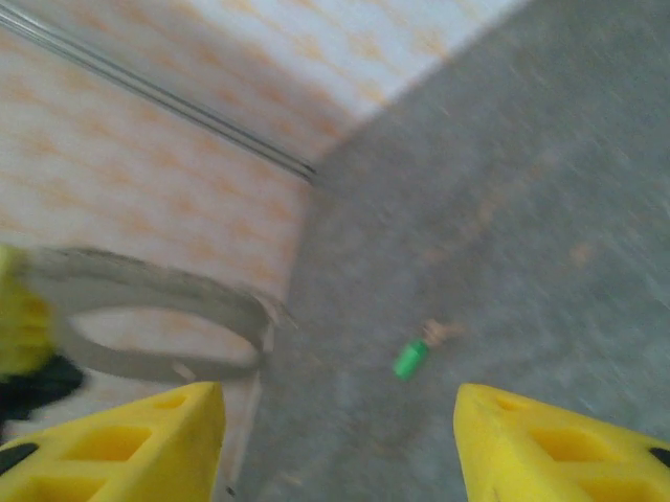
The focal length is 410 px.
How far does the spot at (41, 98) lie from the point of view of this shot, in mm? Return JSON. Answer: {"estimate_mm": 690}
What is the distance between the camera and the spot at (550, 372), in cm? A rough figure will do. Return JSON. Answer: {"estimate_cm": 30}
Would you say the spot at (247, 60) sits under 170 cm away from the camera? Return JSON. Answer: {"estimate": true}
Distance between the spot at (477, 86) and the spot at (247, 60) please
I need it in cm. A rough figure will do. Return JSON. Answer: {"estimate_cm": 39}
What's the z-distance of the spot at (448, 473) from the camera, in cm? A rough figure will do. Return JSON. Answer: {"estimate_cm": 33}
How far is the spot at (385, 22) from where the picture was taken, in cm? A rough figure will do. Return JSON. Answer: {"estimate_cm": 56}
